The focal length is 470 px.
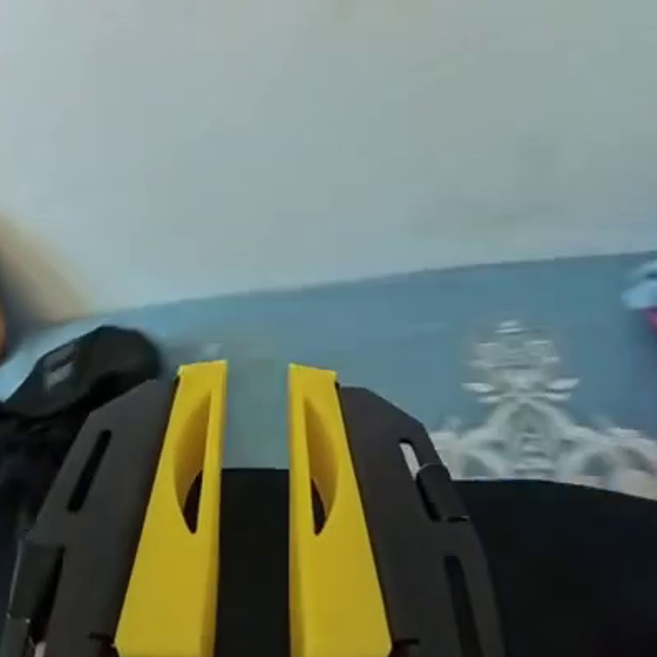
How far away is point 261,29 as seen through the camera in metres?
0.478

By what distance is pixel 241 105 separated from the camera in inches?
21.04

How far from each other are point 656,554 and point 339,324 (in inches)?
15.61

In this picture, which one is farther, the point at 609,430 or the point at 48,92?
the point at 48,92

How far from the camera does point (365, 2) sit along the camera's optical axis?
44.1 centimetres

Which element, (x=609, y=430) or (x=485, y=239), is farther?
(x=485, y=239)

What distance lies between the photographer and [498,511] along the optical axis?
1.009 ft

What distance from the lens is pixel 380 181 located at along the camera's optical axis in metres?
0.550

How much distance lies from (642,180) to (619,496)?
0.373 metres

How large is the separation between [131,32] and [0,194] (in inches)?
15.39

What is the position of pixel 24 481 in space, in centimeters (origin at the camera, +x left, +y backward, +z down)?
(33.1, -42.0, 16.3)

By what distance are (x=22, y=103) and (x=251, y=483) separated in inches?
25.91

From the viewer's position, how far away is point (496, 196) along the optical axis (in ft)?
1.726

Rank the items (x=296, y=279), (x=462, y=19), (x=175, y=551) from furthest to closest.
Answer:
1. (x=296, y=279)
2. (x=462, y=19)
3. (x=175, y=551)

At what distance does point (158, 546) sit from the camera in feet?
0.216

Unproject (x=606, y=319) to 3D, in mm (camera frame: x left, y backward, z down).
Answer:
(-284, -437, -15)

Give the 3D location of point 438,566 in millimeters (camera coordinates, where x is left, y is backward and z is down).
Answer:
(-19, -70, 38)

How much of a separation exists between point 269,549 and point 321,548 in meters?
0.268

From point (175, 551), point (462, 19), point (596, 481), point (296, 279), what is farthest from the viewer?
point (296, 279)

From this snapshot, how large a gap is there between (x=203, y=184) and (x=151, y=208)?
94mm

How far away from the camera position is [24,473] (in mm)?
425

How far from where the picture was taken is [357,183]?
1.830ft

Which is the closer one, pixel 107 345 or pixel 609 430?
pixel 609 430
